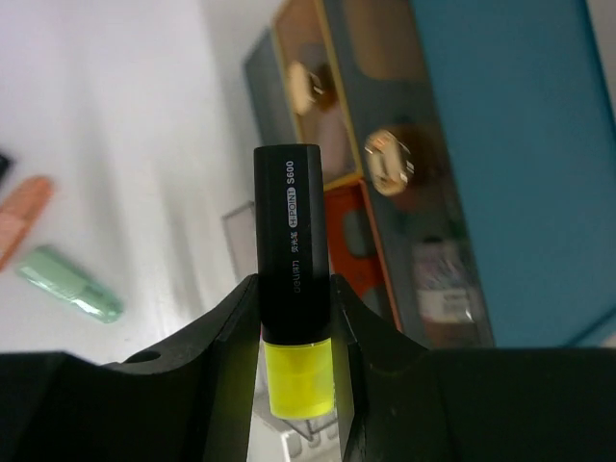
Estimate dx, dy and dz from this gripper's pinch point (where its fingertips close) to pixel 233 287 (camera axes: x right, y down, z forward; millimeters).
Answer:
(-71, 34, 231)

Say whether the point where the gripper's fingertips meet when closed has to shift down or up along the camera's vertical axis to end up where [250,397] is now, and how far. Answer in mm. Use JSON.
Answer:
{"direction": "down", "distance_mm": 27}

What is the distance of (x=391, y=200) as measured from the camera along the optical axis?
262 mm

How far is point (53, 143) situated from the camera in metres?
0.318

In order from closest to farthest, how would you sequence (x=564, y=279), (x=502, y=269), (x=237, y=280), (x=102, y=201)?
1. (x=502, y=269)
2. (x=564, y=279)
3. (x=102, y=201)
4. (x=237, y=280)

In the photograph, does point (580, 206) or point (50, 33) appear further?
point (50, 33)

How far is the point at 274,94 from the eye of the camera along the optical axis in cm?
36.4

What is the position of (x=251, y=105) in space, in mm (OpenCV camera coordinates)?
(-63, -139, 412)

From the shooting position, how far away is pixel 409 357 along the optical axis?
71 millimetres

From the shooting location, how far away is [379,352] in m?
0.074

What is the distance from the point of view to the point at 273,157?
134 millimetres

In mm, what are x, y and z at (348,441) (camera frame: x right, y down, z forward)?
(7, 36, 65)

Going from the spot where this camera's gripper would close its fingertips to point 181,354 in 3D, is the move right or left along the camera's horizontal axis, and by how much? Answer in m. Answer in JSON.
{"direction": "left", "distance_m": 0.020}

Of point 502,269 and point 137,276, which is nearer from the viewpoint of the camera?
point 502,269

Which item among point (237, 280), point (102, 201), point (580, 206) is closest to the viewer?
point (580, 206)

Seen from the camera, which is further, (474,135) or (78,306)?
(78,306)

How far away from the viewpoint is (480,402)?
3.0 cm

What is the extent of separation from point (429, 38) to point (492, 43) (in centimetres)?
6.2

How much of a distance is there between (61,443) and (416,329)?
25.9 centimetres

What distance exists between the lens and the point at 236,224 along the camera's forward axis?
1.253ft

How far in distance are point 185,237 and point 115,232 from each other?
6.1 centimetres

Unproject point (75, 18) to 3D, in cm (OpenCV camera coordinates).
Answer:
(-21.0, -19.2, 33.7)

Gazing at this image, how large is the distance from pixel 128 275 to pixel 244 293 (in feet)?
0.838

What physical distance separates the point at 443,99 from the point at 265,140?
0.741ft

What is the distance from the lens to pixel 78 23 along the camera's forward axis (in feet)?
1.107

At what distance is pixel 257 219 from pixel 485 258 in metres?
0.148

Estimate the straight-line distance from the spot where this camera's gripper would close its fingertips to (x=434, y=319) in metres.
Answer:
0.141
